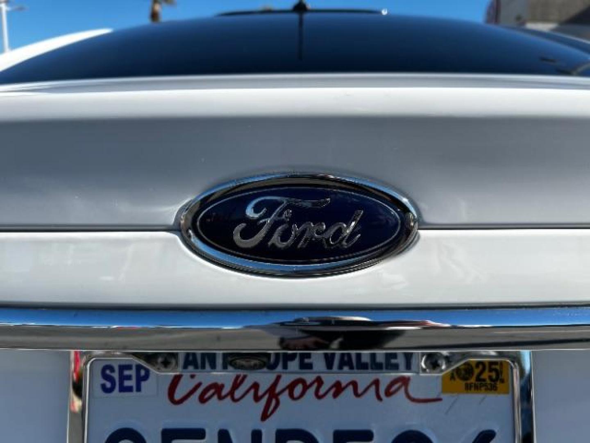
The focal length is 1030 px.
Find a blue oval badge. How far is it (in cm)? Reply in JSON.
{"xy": [299, 224], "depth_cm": 66.2}
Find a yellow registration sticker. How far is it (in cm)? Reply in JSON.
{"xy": [478, 378], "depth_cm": 67.4}
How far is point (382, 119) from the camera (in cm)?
65.8
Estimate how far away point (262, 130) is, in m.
0.66
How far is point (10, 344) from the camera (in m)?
0.67
